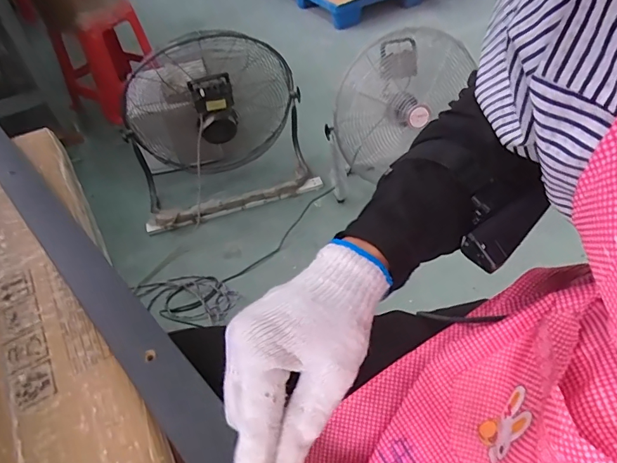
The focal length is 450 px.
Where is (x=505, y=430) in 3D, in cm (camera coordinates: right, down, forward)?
(13.5, 13.7, 30.6)

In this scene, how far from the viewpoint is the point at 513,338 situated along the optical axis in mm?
340

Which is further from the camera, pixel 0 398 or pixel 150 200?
pixel 150 200

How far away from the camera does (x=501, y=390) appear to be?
13.45 inches

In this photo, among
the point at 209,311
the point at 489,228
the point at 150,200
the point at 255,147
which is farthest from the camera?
the point at 255,147

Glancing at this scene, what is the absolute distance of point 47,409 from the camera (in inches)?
12.52

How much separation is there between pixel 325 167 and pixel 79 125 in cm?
100.9

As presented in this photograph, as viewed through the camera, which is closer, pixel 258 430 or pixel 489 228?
pixel 258 430

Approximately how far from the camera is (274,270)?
143.4cm

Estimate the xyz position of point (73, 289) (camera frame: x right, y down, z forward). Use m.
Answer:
(-0.189, 0.047, 0.360)

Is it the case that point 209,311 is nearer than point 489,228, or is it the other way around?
point 489,228

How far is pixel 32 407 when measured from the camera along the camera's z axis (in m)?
0.32

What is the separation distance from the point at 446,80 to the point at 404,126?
19.0cm

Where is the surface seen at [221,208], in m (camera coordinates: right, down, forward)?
(-0.308, -0.082, 1.584)

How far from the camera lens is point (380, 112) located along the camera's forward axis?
151.2cm

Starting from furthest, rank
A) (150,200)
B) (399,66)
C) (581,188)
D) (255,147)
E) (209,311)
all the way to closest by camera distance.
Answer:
(255,147), (150,200), (399,66), (209,311), (581,188)

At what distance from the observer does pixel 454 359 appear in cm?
35.2

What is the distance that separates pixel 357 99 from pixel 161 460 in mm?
1332

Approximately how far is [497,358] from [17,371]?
36.7 cm

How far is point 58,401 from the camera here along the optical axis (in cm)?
32.1

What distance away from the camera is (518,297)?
37.1 cm

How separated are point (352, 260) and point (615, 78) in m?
0.16

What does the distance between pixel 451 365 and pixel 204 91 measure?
1.17 m
